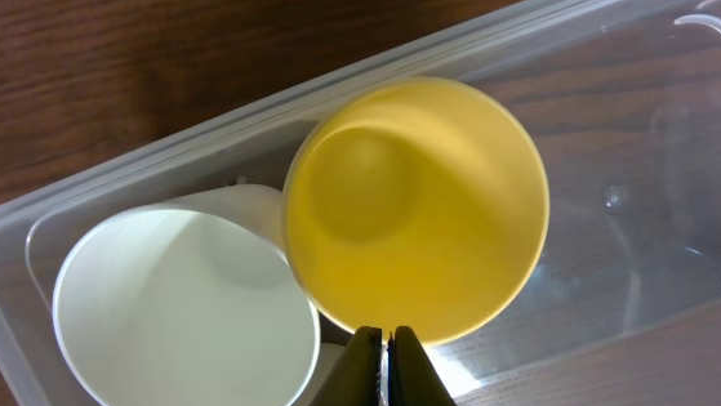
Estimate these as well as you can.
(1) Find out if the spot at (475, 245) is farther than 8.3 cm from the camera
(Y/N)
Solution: Y
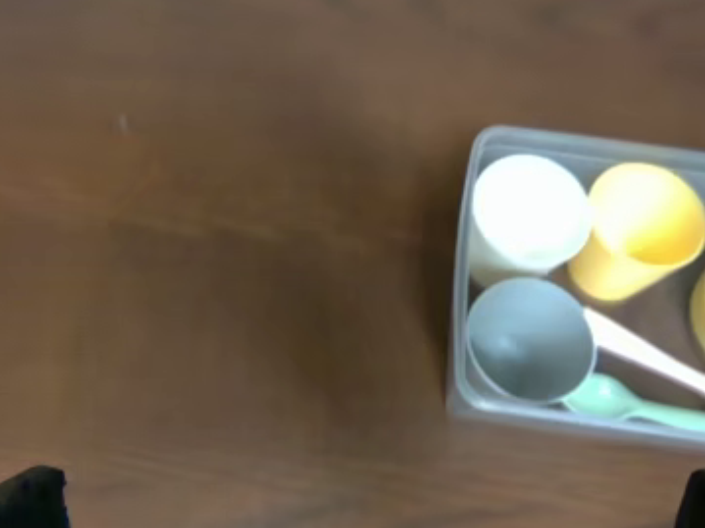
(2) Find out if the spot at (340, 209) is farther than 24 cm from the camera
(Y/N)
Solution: Y
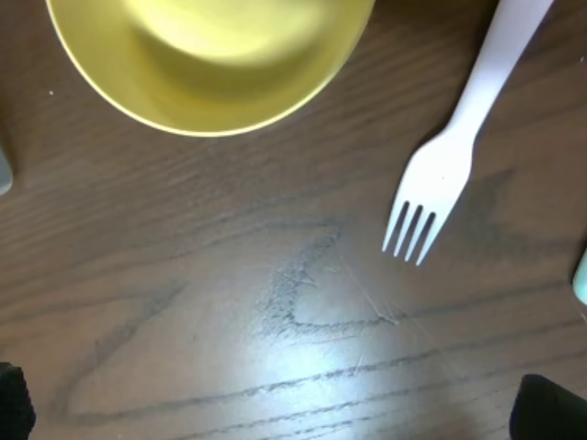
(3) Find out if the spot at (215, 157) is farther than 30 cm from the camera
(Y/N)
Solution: N
